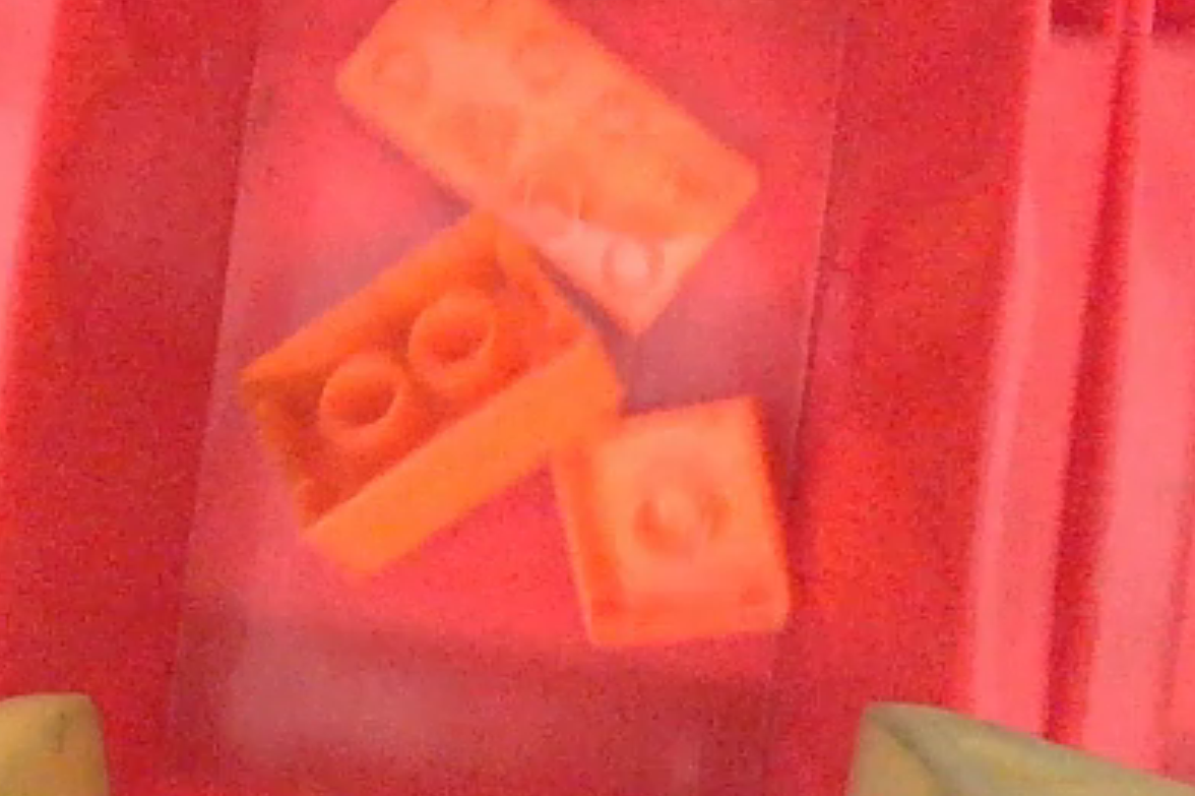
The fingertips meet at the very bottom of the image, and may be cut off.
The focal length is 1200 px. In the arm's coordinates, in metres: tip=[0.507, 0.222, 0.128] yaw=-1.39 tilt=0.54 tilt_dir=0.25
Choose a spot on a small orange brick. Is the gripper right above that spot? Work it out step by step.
Small orange brick: at (669, 489)
Spot straight below the gripper: (503, 577)
Gap right in the image ≈ 0.024 m
Gap up in the image ≈ 0.016 m
Image right, in the arm's axes = (cos(yaw), sin(yaw)) = (cos(-1.39), sin(-1.39)) = (0.180, -0.984)
Image up, in the arm's axes = (-sin(yaw), cos(yaw)) = (0.984, 0.180)
Move = gap right · image right + gap up · image up = 0.024 · (0.180, -0.984) + 0.016 · (0.984, 0.180) = (0.020, -0.021) m
New position = tip + move = (0.507, 0.222) + (0.020, -0.021) = (0.527, 0.201) m
Length of the move = √(0.020² + (-0.021)²) = 0.029 m
Lined up (within 0.02 m)? 0.029 ≥ 0.02, so no
